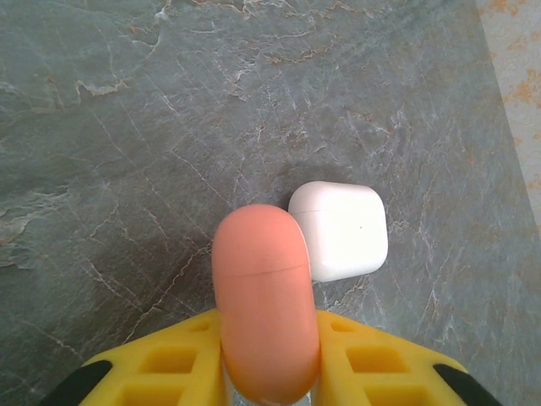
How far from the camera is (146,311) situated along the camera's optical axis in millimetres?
105

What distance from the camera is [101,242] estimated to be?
100 millimetres

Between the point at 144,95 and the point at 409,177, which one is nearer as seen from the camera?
the point at 144,95

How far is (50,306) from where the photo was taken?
0.089 m

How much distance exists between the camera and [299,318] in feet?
0.213

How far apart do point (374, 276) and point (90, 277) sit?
0.484 feet

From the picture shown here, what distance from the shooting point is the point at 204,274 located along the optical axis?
120 mm

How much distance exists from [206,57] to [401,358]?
0.129 meters

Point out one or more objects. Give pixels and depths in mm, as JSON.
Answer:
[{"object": "coral case", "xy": [264, 313], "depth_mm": 63}]

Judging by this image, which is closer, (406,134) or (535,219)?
(406,134)

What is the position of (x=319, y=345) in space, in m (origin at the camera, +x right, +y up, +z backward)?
(0.011, -0.030, -0.070)

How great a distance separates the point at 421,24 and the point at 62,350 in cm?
36.8

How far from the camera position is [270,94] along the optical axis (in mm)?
160

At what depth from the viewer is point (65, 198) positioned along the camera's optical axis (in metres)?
0.096

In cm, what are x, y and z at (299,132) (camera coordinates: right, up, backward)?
(1.7, 3.6, -16.9)

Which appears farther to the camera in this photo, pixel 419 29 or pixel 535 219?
pixel 535 219

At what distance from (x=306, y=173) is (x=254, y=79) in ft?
0.168

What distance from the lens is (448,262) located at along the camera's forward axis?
0.842ft
